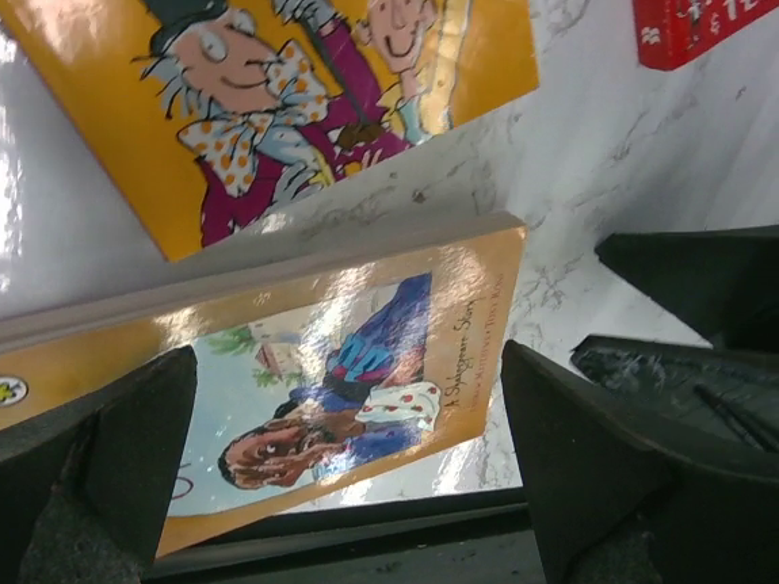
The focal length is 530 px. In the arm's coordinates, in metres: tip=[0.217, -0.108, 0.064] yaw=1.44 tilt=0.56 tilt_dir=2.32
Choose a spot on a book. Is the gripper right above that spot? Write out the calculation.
Book: pixel (347, 361)
Spot straight below the gripper: (307, 301)
Offset right in the picture ≈ 0.017 m
Offset up in the picture ≈ -0.033 m
Picture right, in the arm's axes = (cos(yaw), sin(yaw)) = (cos(1.44), sin(1.44)) = (0.130, 0.991)
Picture up, in the arm's axes = (-sin(yaw), cos(yaw)) = (-0.991, 0.130)
Move = offset right × picture right + offset up × picture up = 0.017 × (0.130, 0.991) + (-0.033) × (-0.991, 0.130) = (0.035, 0.013) m
New position = tip + move = (0.217, -0.108) + (0.035, 0.013) = (0.252, -0.095) m
Length of the move = √(0.035² + 0.013²) = 0.037 m
Lined up (within 0.02 m)? 0.037 ≥ 0.02, so no
